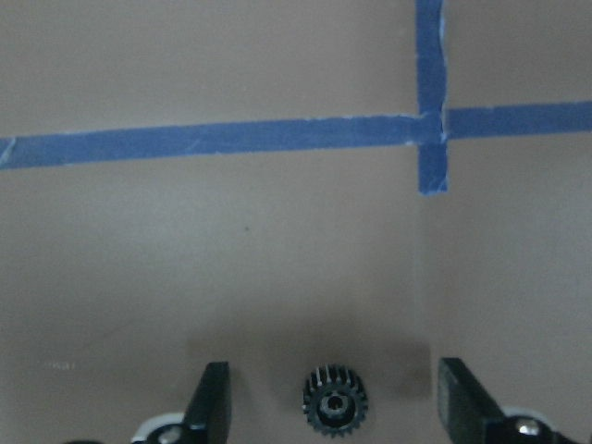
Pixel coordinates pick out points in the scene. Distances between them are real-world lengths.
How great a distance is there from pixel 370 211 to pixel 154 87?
0.264ft

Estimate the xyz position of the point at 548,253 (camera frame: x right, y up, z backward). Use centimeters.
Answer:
(8.6, -1.0, -14.7)

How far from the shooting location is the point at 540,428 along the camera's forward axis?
0.103 meters

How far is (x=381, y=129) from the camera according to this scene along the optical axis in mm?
140

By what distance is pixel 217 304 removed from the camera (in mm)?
146

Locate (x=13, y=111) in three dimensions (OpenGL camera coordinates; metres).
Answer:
(-0.091, 0.036, -0.137)

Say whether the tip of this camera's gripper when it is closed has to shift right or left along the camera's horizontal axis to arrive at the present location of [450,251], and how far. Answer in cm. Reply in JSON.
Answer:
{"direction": "right", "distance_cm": 3.9}

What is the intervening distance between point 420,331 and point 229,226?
0.075 meters

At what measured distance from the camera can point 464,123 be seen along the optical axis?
0.462ft

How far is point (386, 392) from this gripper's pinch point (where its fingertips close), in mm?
21

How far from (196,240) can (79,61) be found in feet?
0.222

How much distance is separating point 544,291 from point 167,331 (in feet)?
0.428

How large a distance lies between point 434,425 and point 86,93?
0.164m

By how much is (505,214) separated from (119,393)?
0.146 m

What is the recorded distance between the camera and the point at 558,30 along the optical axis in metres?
0.138

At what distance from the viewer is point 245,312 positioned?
5.77 inches

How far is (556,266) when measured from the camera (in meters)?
0.148

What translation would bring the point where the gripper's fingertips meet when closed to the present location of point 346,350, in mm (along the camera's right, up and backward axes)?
(4, 14, 11)

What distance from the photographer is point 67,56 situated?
5.32 inches

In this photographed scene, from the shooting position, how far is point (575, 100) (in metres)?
0.141

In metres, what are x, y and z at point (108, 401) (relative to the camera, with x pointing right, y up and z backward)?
(-0.066, -0.062, -0.149)
